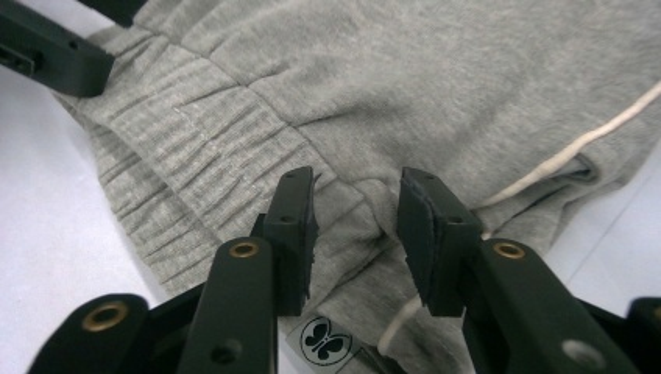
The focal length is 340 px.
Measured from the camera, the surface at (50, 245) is 14 centimeters away.
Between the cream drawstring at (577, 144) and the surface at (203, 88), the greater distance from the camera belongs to the surface at (203, 88).
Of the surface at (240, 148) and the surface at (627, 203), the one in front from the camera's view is the surface at (240, 148).
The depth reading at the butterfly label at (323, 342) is 10 centimeters.
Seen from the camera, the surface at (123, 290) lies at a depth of 13 centimeters.
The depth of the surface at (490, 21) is 12 centimeters.
